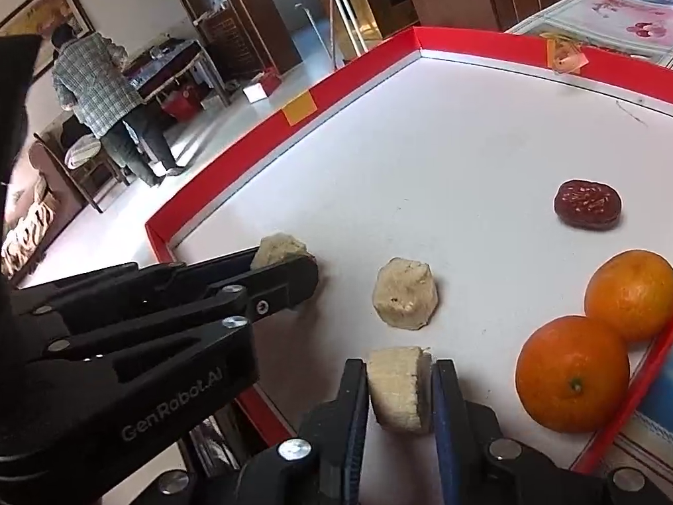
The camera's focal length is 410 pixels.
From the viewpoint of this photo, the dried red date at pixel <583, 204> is 150 millimetres away.
